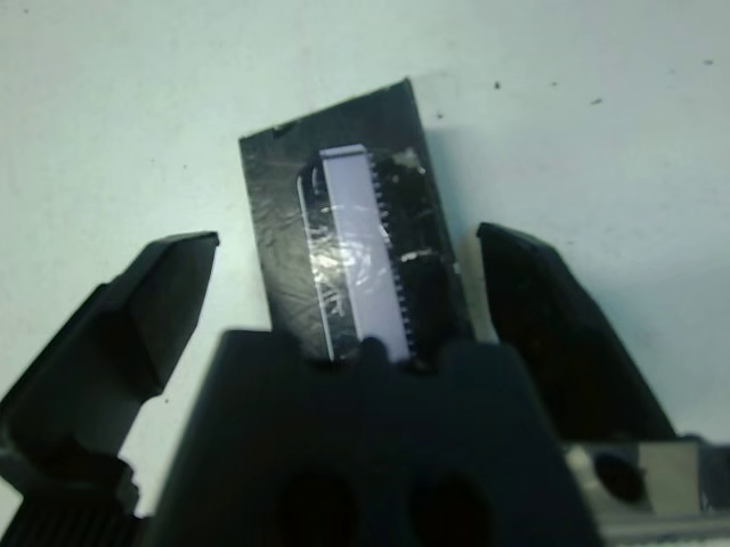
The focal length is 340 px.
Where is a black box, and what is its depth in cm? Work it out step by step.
Position in the image: (356, 253)
Edges: (260, 260), (442, 214)
Apparent size = √((442 - 260)² + (260 - 214)²) = 188 px
Real size ≈ 4.6 cm
Distance from the camera = focal length × real size / apparent size = 340 × 4.6 / 188 = 8.3 cm
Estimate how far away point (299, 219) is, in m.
0.085
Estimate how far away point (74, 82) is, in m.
0.121
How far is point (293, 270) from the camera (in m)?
0.085
